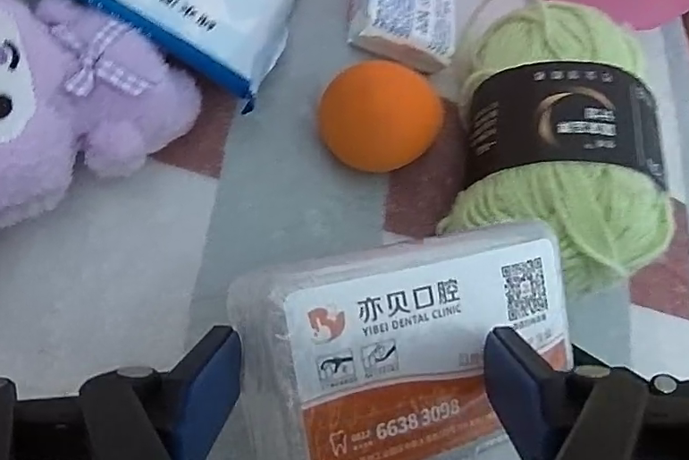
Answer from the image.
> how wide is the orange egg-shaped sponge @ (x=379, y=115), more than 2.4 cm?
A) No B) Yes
B)
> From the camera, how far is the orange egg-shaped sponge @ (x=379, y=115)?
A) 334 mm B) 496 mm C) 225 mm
C)
